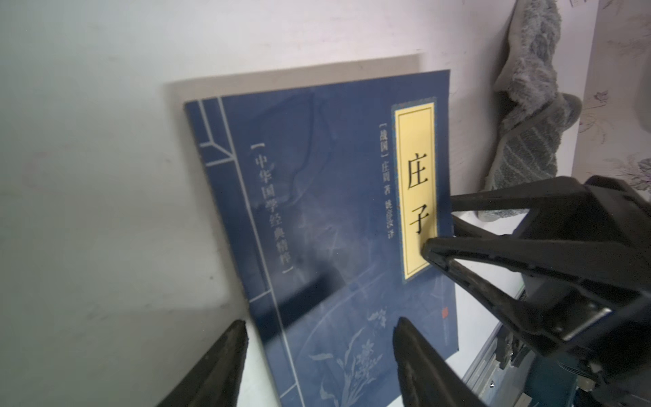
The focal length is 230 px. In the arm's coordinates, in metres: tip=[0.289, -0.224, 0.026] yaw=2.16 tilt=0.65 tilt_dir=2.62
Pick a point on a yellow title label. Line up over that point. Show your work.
Yellow title label: at (414, 119)
Where the gripper would land: (302, 308)
Error right in the image ~ 0.065 m
Error up in the image ~ 0.084 m
Image right, in the arm's axes = (cos(yaw), sin(yaw)) = (cos(2.16), sin(2.16)) = (-0.556, 0.831)
Image up, in the arm's axes = (-sin(yaw), cos(yaw)) = (-0.831, -0.556)
Move = error right * image right + error up * image up = 0.065 * (-0.556, 0.831) + 0.084 * (-0.831, -0.556) = (-0.106, 0.007) m
Goal = tip + move = (0.289, -0.224) + (-0.106, 0.007) = (0.183, -0.217) m
Distance to move = sqrt((-0.106)**2 + 0.007**2) = 0.106 m
Lined up before moving (within 0.02 m)? 0.106 >= 0.02, so no
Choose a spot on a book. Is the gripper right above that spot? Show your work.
Book: at (326, 160)
Where the gripper would land: (302, 308)
Error right in the image ~ 0.011 m
Error up in the image ~ 0.065 m
Image right, in the arm's axes = (cos(yaw), sin(yaw)) = (cos(2.16), sin(2.16)) = (-0.556, 0.831)
Image up, in the arm's axes = (-sin(yaw), cos(yaw)) = (-0.831, -0.556)
Move = error right * image right + error up * image up = 0.011 * (-0.556, 0.831) + 0.065 * (-0.831, -0.556) = (-0.060, -0.027) m
Goal = tip + move = (0.289, -0.224) + (-0.060, -0.027) = (0.229, -0.251) m
Distance to move = sqrt((-0.060)**2 + (-0.027)**2) = 0.066 m
Lined up (within 0.02 m)? 0.066 >= 0.02, so no
